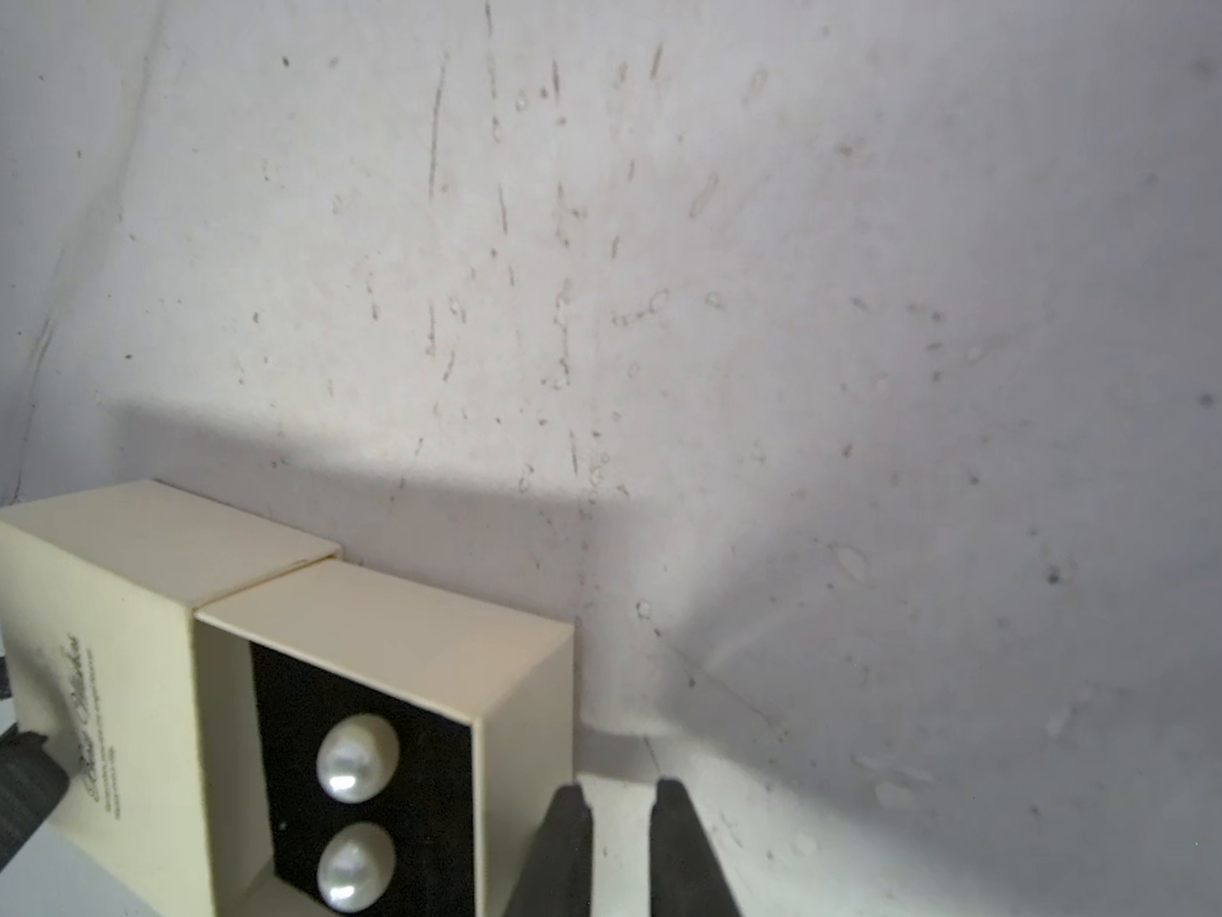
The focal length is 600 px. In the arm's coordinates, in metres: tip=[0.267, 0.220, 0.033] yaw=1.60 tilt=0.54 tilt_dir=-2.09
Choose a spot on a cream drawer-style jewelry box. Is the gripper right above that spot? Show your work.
Cream drawer-style jewelry box: at (202, 637)
Going straight down, the gripper lands at: (666, 745)
Offset right in the picture: about -0.086 m
Offset up in the picture: about 0.016 m
Picture right, in the arm's axes = (cos(yaw), sin(yaw)) = (cos(1.60), sin(1.60)) = (-0.029, 1.000)
Picture up, in the arm's axes = (-sin(yaw), cos(yaw)) = (-1.000, -0.029)
Move = offset right * picture right + offset up * picture up = -0.086 * (-0.029, 1.000) + 0.016 * (-1.000, -0.029) = (-0.014, -0.086) m
Goal = tip + move = (0.267, 0.220) + (-0.014, -0.086) = (0.253, 0.134) m
Distance to move = sqrt((-0.014)^2 + (-0.086)^2) = 0.087 m
Lined up (within 0.02 m)? 0.087 >= 0.02, so no
